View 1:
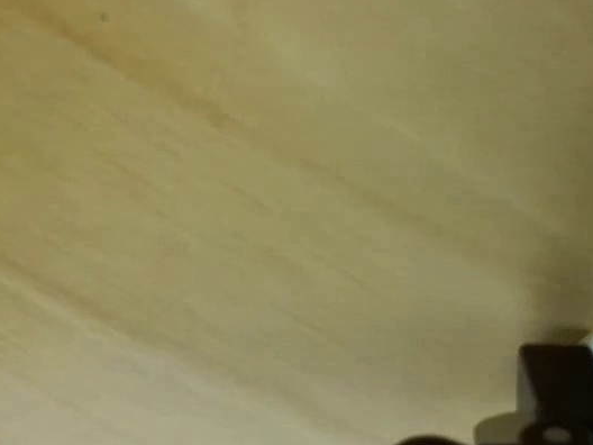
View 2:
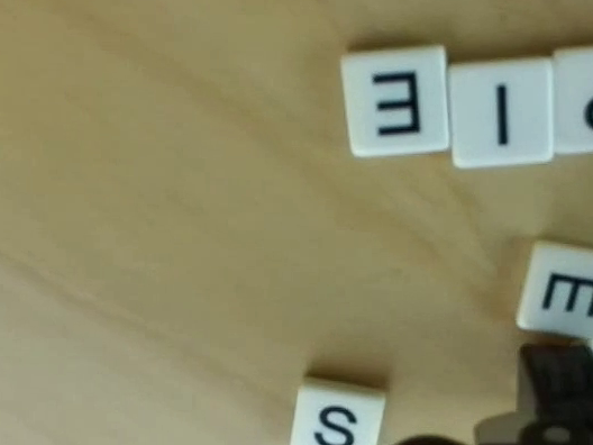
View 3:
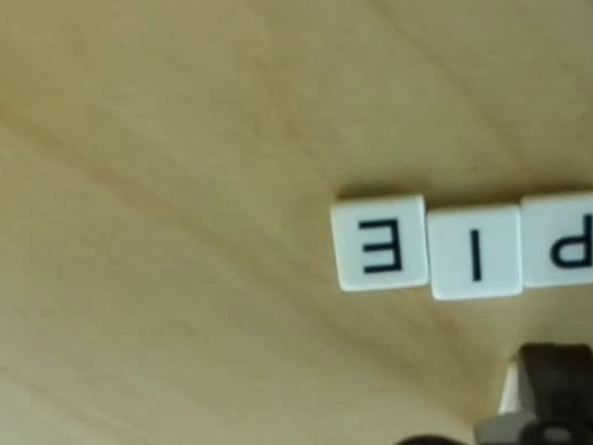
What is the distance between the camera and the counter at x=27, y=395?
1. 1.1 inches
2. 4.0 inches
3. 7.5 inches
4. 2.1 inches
3. 7.5 inches
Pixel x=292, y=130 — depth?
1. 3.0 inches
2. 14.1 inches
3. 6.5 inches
3. 6.5 inches
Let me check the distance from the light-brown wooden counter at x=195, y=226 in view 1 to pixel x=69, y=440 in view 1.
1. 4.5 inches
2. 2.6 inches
2. 2.6 inches
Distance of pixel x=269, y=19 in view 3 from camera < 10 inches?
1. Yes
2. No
1. Yes
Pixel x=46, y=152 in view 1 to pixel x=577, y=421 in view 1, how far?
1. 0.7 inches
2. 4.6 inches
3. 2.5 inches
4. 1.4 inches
2. 4.6 inches
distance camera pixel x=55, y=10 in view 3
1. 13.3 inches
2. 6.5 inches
2. 6.5 inches
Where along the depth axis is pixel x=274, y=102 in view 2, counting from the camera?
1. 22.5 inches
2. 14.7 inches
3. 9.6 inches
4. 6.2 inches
4. 6.2 inches
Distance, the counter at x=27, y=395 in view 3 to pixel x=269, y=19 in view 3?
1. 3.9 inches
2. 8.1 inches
1. 3.9 inches
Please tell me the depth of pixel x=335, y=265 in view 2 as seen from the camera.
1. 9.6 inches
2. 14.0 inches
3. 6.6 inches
3. 6.6 inches
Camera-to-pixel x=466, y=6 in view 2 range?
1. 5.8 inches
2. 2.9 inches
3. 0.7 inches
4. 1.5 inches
1. 5.8 inches
